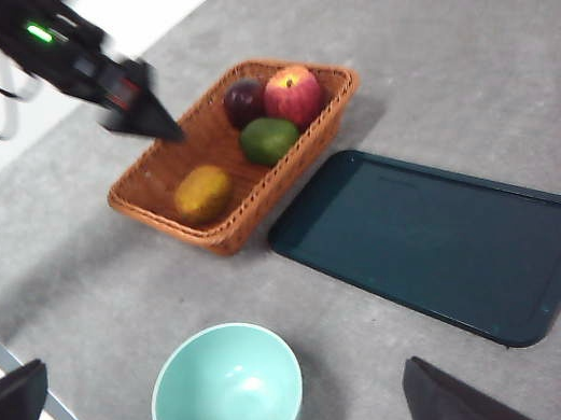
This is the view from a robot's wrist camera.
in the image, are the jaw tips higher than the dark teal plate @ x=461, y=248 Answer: no
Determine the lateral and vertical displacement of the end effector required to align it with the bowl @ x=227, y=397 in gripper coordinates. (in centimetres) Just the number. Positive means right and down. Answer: (0.2, 19.3)
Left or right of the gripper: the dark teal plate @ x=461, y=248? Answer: right
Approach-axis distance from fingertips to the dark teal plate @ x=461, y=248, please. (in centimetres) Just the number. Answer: 31.1
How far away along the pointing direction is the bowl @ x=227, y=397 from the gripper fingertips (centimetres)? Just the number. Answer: 24.3
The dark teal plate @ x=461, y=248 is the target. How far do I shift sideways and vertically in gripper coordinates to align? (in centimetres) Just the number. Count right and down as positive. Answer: (21.4, 8.1)
